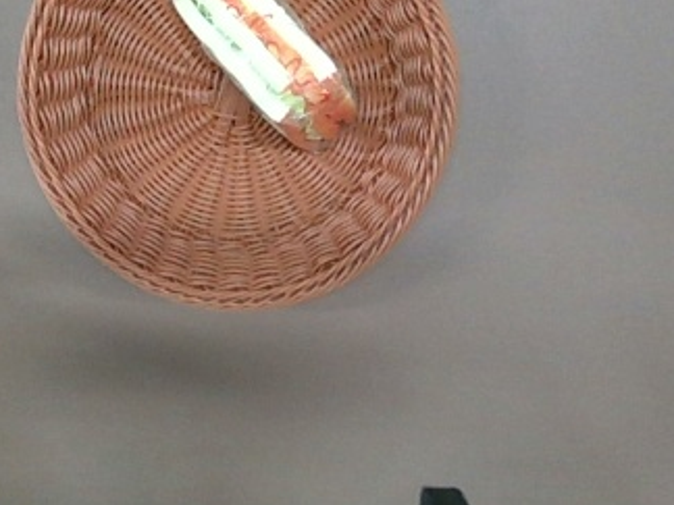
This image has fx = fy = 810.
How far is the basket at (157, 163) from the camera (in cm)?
53.6
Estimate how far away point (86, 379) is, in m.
0.650
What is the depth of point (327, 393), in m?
0.642
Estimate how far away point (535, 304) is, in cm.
61.6
